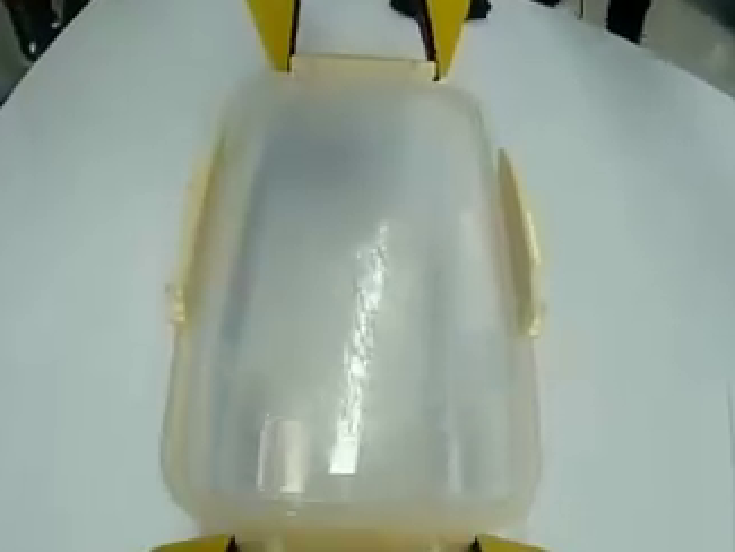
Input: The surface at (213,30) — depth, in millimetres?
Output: That's 346 millimeters.
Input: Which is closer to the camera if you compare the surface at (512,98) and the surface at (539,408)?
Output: The nearer one is the surface at (539,408).
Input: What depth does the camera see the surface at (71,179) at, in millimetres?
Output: The depth is 254 millimeters.
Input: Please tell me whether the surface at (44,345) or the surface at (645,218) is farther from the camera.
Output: The surface at (645,218) is further.
